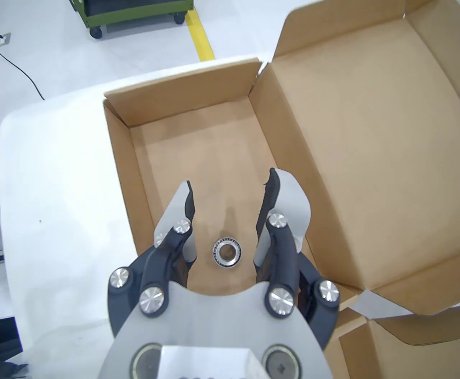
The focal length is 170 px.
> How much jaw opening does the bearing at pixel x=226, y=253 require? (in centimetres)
Approximately 3.7 centimetres
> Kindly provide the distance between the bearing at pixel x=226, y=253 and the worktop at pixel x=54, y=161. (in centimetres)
Approximately 28.8 centimetres
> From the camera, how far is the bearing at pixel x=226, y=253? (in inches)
Approximately 8.8 inches
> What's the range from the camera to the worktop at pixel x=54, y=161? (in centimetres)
Approximately 24.4 centimetres
